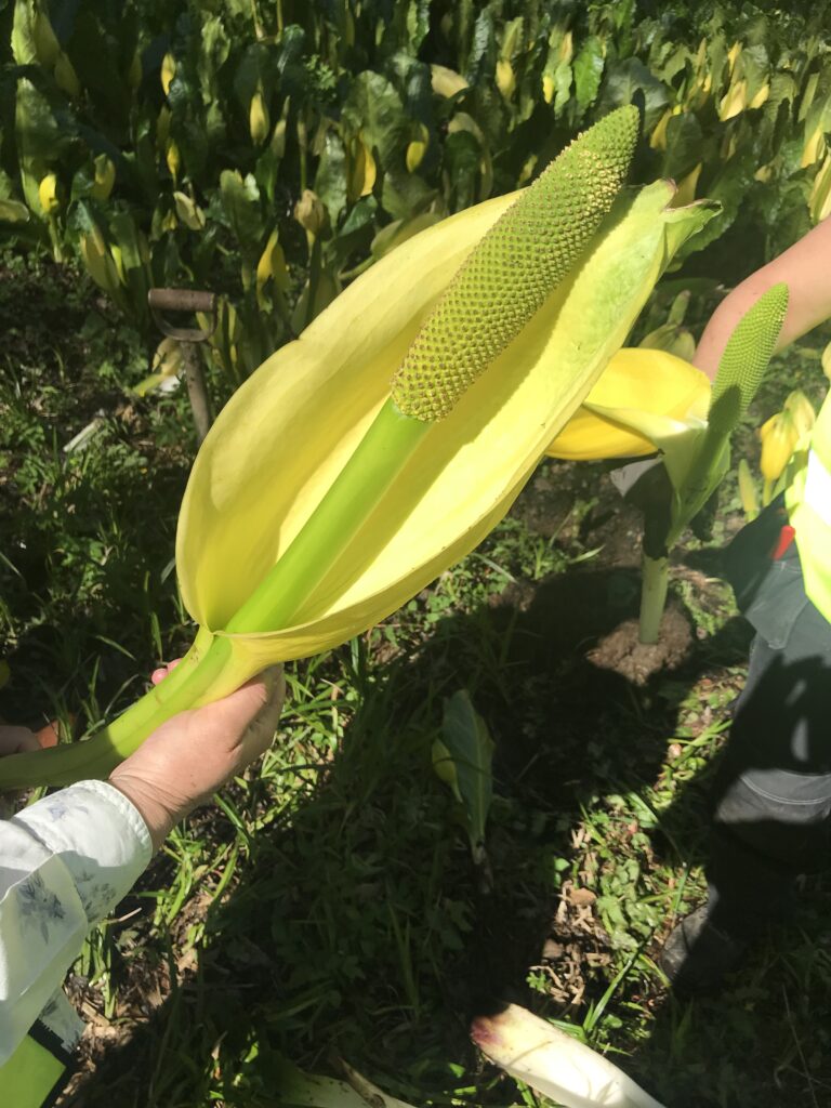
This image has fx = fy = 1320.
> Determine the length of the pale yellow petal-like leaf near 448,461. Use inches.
Along its longest axis, the pale yellow petal-like leaf near 448,461 measures 17.2 inches.
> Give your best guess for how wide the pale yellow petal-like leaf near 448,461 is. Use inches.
To fit around the pale yellow petal-like leaf near 448,461, the fingers should spread 7.1 inches.
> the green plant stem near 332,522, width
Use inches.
Width-wise, the green plant stem near 332,522 comes in at 1.2 inches.
